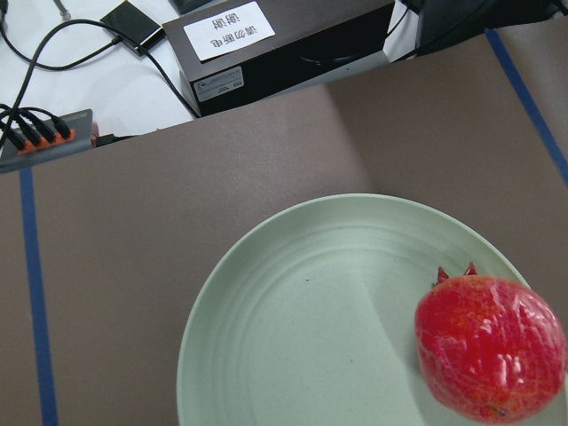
Q: What depth does the camera see the black box at pixel <284, 53> at?
A: about 40.4 centimeters
Q: dist point <227, 272> to point <206, 275>?
A: about 3.5 centimeters
Q: Estimate the distance that separates point <265, 145> and point <35, 119>.
A: about 23.7 centimeters
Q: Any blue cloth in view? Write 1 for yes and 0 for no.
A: 0
